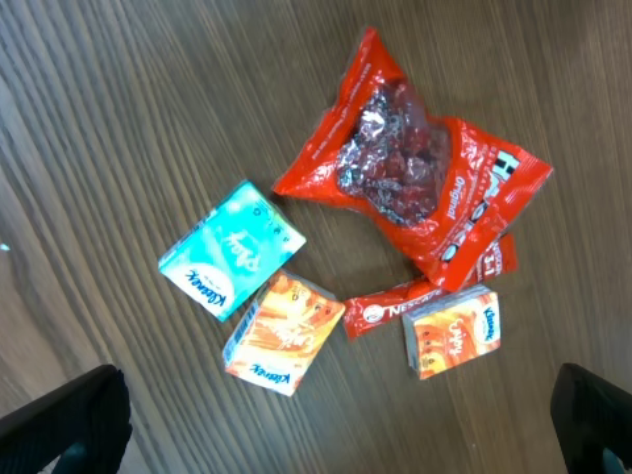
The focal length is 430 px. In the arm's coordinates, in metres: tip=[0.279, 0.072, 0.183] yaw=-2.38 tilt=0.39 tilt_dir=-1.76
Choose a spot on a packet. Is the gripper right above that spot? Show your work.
Packet: at (241, 242)
Where the gripper would land: (246, 231)
Gap right in the picture: about -0.003 m
Gap up in the picture: about -0.008 m
Picture right, in the arm's axes = (cos(yaw), sin(yaw)) = (cos(-2.38), sin(-2.38)) = (-0.724, -0.690)
Picture up, in the arm's axes = (-sin(yaw), cos(yaw)) = (0.690, -0.724)
Move = gap right * picture right + gap up * picture up = -0.003 * (-0.724, -0.690) + (-0.008) * (0.690, -0.724) = (-0.003, 0.008) m
Target = tip + move = (0.279, 0.072) + (-0.003, 0.008) = (0.276, 0.080) m
Distance to move = sqrt((-0.003)^2 + 0.008^2) = 0.009 m
Lined up (within 0.02 m)? 0.009 < 0.02, so yes
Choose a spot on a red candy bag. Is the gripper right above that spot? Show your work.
Red candy bag: at (402, 165)
Where the gripper would land: (246, 231)
Gap right in the picture: about 0.096 m
Gap up in the picture: about 0.037 m
Picture right, in the arm's axes = (cos(yaw), sin(yaw)) = (cos(-2.38), sin(-2.38)) = (-0.724, -0.690)
Picture up, in the arm's axes = (-sin(yaw), cos(yaw)) = (0.690, -0.724)
Move = gap right * picture right + gap up * picture up = 0.096 * (-0.724, -0.690) + 0.037 * (0.690, -0.724) = (-0.044, -0.093) m
Target = tip + move = (0.279, 0.072) + (-0.044, -0.093) = (0.235, -0.021) m
Distance to move = sqrt((-0.044)^2 + (-0.093)^2) = 0.103 m
Lined up (within 0.02 m)? 0.103 >= 0.02, so no
